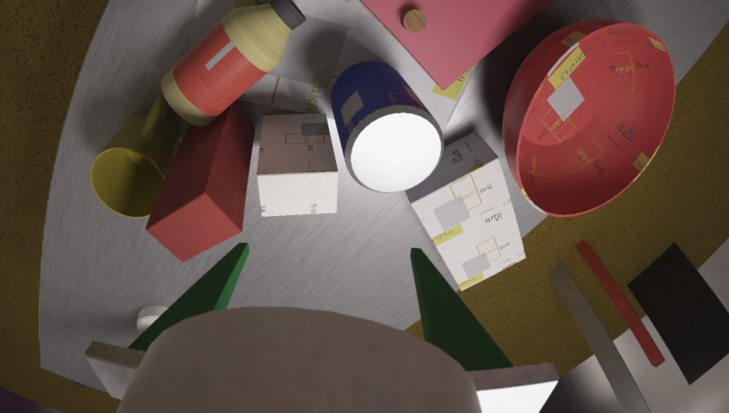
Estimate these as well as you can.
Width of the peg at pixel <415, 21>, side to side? 2.0 cm
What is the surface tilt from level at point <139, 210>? 90 deg
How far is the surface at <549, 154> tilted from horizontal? 44 deg
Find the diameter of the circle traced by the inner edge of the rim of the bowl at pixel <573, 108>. 21.7 cm
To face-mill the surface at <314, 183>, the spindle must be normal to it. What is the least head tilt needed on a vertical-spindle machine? 0 deg
